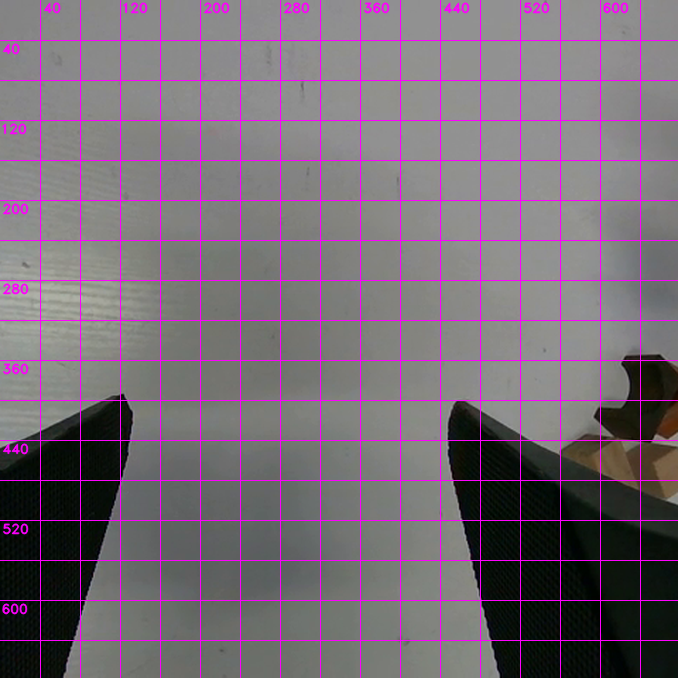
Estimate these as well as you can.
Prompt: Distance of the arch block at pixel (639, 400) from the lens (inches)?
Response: ~16.6 inches.

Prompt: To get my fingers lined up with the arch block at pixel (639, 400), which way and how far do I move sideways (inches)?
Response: Right 10.2 inches.

